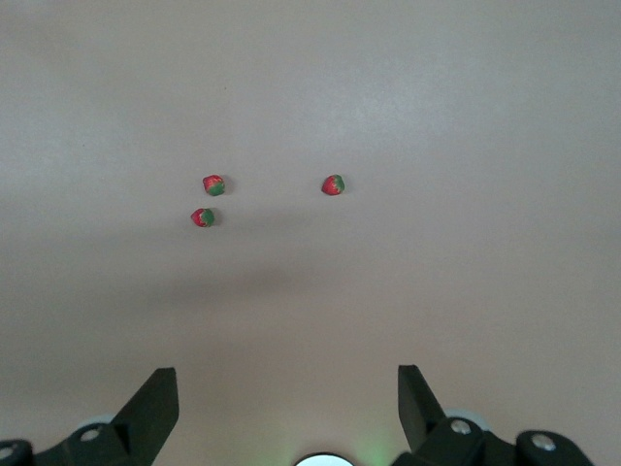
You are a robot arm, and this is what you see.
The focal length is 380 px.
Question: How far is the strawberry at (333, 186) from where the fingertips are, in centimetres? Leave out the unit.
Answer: 44.1

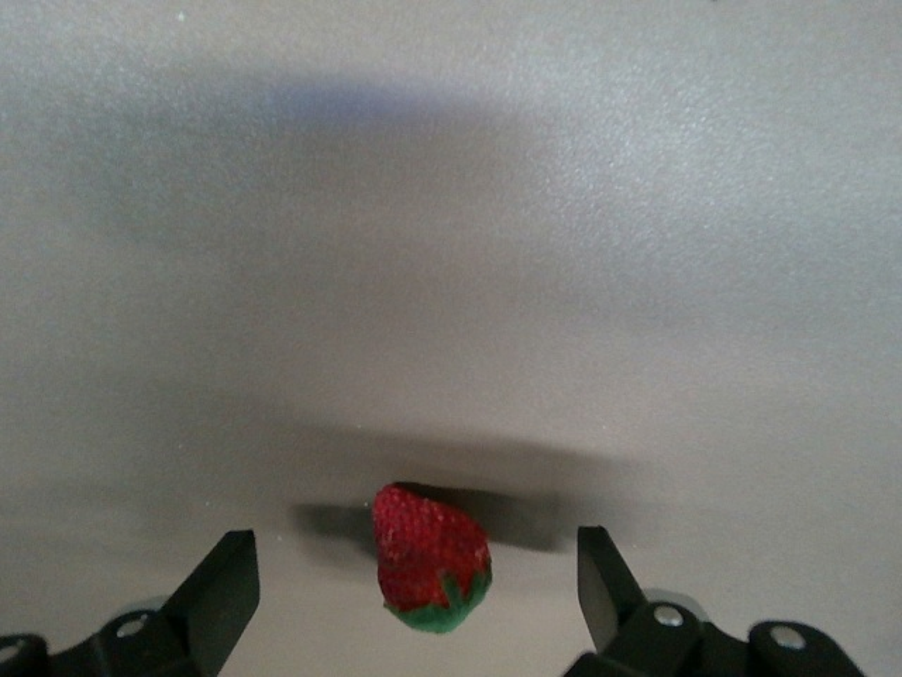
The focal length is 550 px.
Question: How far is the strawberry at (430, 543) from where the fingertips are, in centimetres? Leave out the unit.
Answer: 3.2

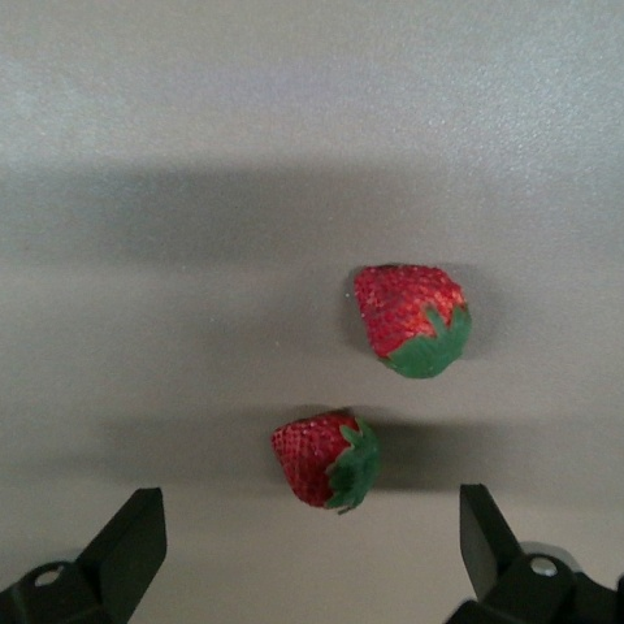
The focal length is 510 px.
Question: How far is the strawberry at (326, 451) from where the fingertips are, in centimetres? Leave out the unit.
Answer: 2.0

